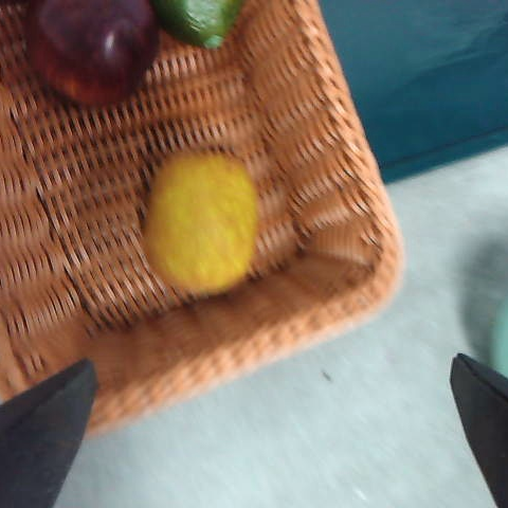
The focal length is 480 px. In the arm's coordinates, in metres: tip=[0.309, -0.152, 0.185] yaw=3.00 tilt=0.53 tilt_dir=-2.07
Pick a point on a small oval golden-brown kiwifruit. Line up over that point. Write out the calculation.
Small oval golden-brown kiwifruit: pixel (202, 222)
Going straight down, the gripper lands at: (235, 348)
Gap right in the picture ~ -0.016 m
Gap up in the picture ~ 0.060 m
Picture right, in the arm's axes = (cos(yaw), sin(yaw)) = (cos(3.00), sin(3.00)) = (-0.990, 0.141)
Picture up, in the arm's axes = (-sin(yaw), cos(yaw)) = (-0.141, -0.990)
Move = gap right * picture right + gap up * picture up = -0.016 * (-0.990, 0.141) + 0.060 * (-0.141, -0.990) = (0.007, -0.062) m
Goal = tip + move = (0.309, -0.152) + (0.007, -0.062) = (0.316, -0.214) m
Distance to move = sqrt(0.007**2 + (-0.062)**2) = 0.062 m
Lined up before moving (within 0.02 m)? 0.062 >= 0.02, so no
